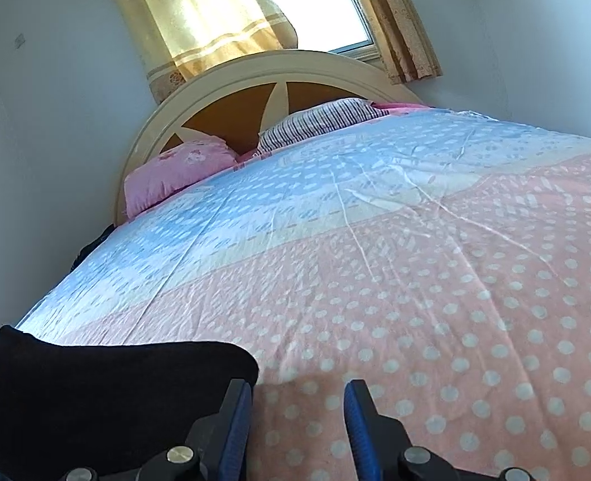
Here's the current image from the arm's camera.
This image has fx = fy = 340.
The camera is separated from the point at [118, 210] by 195 centimetres.
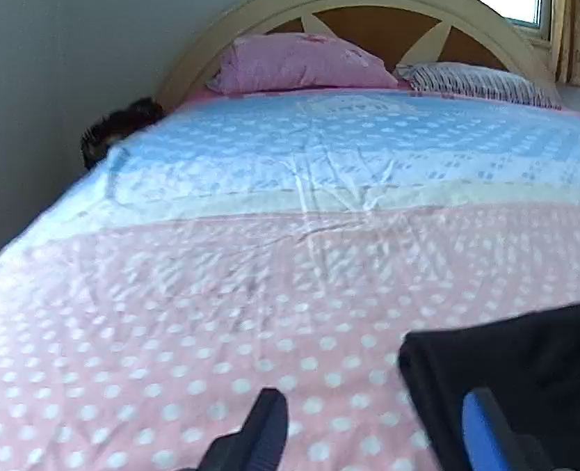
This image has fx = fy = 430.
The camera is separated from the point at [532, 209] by 44 centimetres.
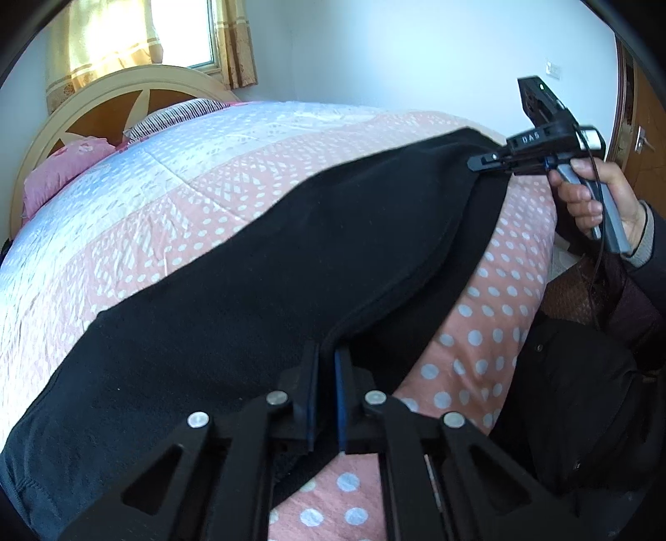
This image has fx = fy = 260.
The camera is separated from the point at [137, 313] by 14 centimetres.
